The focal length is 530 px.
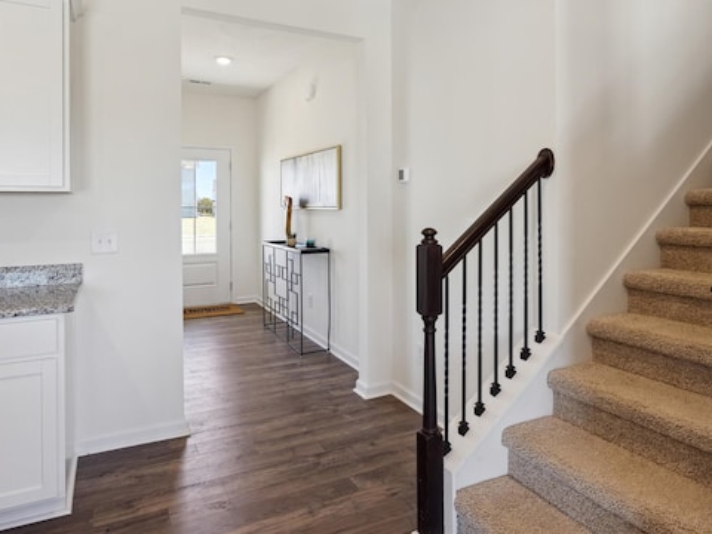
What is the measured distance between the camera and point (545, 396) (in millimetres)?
2205

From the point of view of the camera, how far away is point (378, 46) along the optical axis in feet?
11.5

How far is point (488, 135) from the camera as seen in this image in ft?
9.04

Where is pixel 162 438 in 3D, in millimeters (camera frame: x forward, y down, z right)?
(2987, 964, -1089)

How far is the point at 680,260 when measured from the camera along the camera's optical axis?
251cm

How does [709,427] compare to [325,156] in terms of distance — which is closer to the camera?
[709,427]

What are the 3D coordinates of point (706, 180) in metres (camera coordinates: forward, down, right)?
(2.76, -0.45, 1.83)

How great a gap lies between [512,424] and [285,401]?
73.0 inches

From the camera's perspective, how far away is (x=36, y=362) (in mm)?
2109

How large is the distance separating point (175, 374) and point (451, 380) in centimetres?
161

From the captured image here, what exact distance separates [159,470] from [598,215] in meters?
2.42

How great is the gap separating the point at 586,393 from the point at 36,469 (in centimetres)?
220

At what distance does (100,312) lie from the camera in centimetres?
283

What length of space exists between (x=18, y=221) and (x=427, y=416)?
2.20m

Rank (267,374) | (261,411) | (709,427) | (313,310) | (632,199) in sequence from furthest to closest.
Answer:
1. (313,310)
2. (267,374)
3. (261,411)
4. (632,199)
5. (709,427)

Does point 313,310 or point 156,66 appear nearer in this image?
point 156,66

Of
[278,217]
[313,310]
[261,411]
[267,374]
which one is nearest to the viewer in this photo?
[261,411]

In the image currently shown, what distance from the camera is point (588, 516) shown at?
172 centimetres

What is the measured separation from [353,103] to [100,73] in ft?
6.73

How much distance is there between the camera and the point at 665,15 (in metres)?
2.49

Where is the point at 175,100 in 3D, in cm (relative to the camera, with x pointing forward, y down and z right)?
(295, -93, -100)

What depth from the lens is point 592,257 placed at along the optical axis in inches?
93.1
